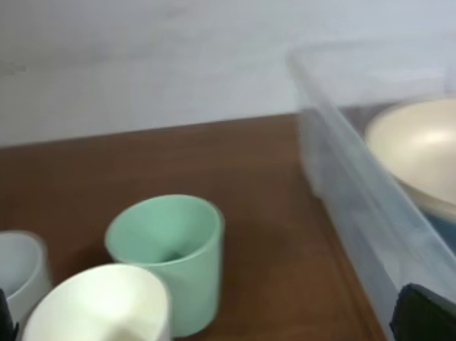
Q: Along the hand's up/down axis, how far is the outer cup at <98, 334> from the gripper's pointing line? Report lengths in metres. No need to be exact.
A: Go 0.14 meters down.
Q: In a straight line, how far is the green cup at <163, 237> from the fingertips? Report lengths in metres. No need to be exact.
A: Around 0.23 meters to the green cup at <163, 237>.
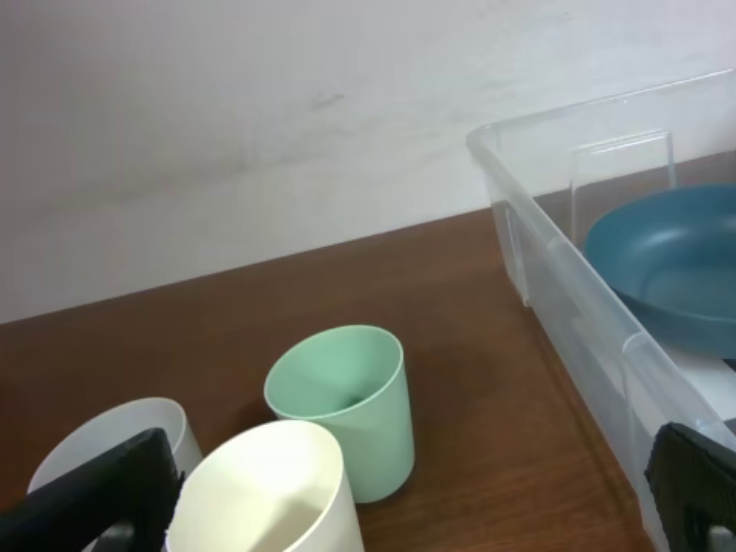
Q: Along the hand's up/down axis, how far is the outer cup at <266, 500> from the gripper's pointing line? Report lengths in metres. No need to be exact.
A: Go 0.14 meters down.
Q: In a straight line, how far is the green cup at <336, 377> from the fingertips? Report lengths in metres. No need to be exact.
A: Around 0.23 meters to the green cup at <336, 377>.
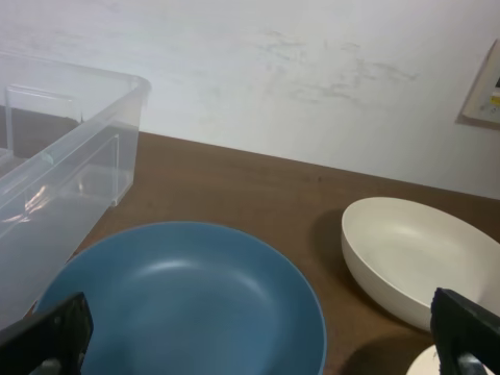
Q: In a straight line, how far is the white bowl at <415, 250> from the fingertips? Report lengths in metres. No need to be exact.
A: Around 0.40 meters to the white bowl at <415, 250>.
